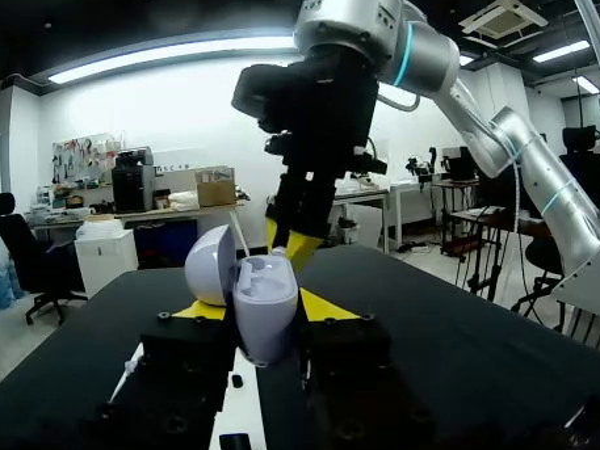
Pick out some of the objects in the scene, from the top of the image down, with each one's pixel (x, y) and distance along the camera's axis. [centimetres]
black coffee machine: [133, 175]; 252.4 cm
cardboard box: [214, 193]; 248.2 cm
white desk: [380, 197]; 242.5 cm
white desk: [163, 214]; 244.7 cm
white cabinet: [101, 260]; 185.8 cm

